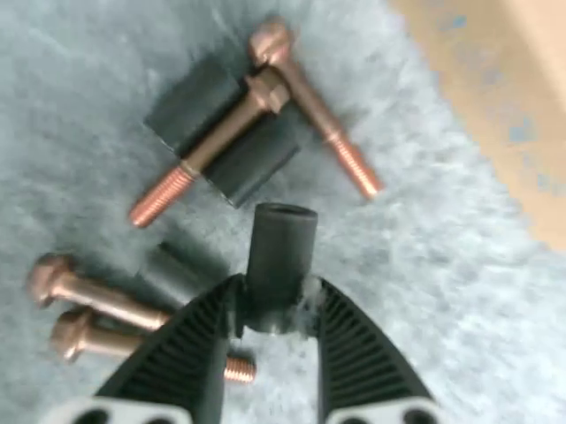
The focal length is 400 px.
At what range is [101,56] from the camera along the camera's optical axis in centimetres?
14.5

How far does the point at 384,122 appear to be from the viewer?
6.26 inches

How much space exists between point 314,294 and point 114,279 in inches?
3.24

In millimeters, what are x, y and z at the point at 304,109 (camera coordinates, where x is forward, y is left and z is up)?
(149, -4, 38)

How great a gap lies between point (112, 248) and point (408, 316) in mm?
120

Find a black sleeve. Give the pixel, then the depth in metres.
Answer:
(281, 252), 0.112 metres

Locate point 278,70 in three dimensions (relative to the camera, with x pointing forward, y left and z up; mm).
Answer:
(142, 5, 50)

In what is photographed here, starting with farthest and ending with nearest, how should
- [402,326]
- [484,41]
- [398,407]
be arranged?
[402,326], [484,41], [398,407]

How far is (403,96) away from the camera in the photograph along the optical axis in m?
0.159

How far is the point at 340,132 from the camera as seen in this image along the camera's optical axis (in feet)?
0.492

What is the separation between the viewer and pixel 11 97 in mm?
142

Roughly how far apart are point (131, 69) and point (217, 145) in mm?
44

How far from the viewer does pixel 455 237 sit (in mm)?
166

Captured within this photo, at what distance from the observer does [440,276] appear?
6.53 inches

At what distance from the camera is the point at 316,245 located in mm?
159

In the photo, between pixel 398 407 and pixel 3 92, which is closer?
pixel 398 407

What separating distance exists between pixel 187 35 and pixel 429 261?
129 millimetres
